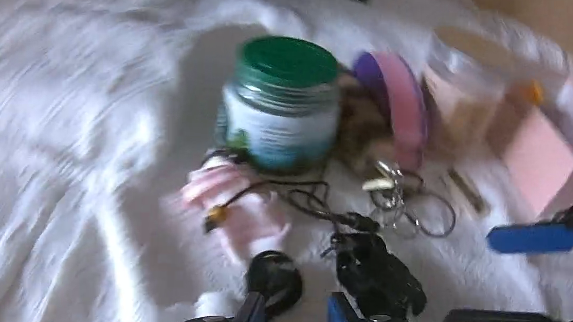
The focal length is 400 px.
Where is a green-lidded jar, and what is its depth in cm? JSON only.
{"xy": [280, 110], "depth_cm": 22.6}
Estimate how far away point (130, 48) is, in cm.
27.9
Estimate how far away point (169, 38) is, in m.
0.292
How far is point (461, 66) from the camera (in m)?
0.263
